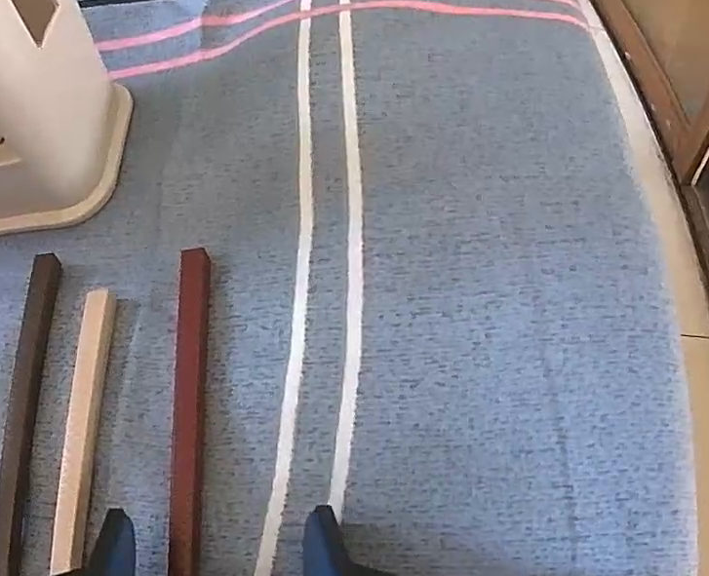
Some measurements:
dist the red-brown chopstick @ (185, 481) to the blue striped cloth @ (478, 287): 82 millimeters
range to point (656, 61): 805 millimeters
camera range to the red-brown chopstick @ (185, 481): 126 millimeters
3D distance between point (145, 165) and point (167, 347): 66 millimeters
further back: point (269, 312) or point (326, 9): Point (326, 9)
